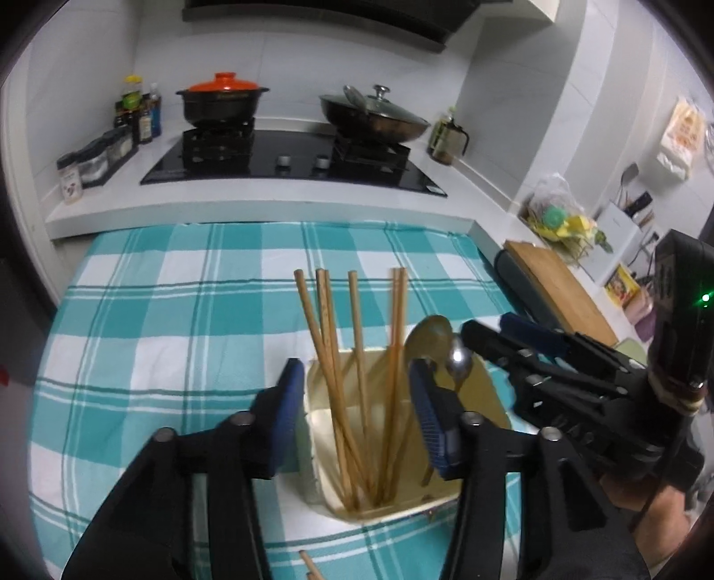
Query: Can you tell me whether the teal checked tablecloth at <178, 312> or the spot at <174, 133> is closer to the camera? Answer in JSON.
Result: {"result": "teal checked tablecloth at <178, 312>"}
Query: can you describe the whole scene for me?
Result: a black gripper is reaching over a table with a checked cloth, where a cream holder has wooden chopsticks and spoons standing in it. behind the table is a white kitchen counter with a black stove and two covered pans on it. bottles, jars and other kitchen things sit along the sides of the counter.
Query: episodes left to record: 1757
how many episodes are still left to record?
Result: 1757 episodes
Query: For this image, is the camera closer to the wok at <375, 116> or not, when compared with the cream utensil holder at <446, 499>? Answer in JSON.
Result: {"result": false}
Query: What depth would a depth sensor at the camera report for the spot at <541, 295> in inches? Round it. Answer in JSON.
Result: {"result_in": 17}
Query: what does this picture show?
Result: it shows a gripper over a kitchen table with a holder of chopsticks and spoons, and a stove in the background.
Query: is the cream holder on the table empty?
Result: no, it has chopsticks and spoons in it.
